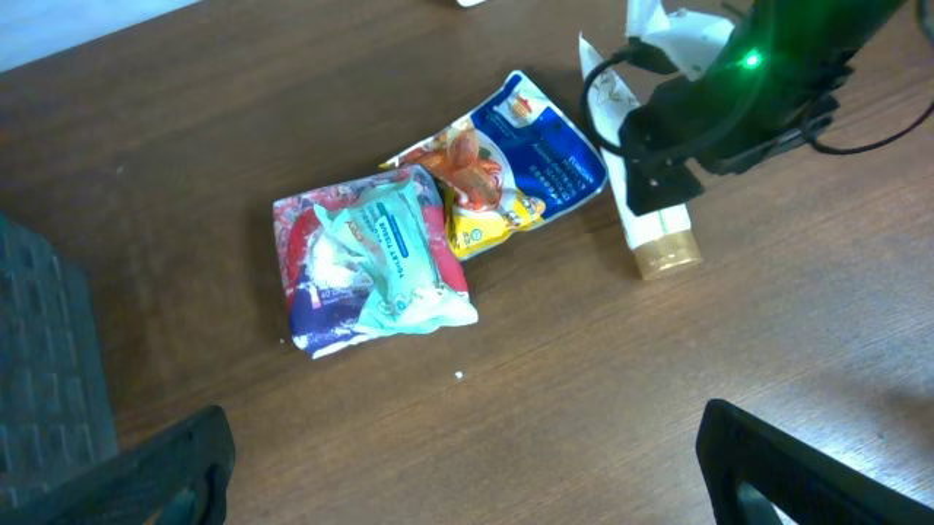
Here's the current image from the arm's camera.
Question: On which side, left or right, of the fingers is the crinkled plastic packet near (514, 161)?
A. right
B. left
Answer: A

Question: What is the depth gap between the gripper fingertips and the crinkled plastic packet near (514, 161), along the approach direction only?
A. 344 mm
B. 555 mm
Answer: A

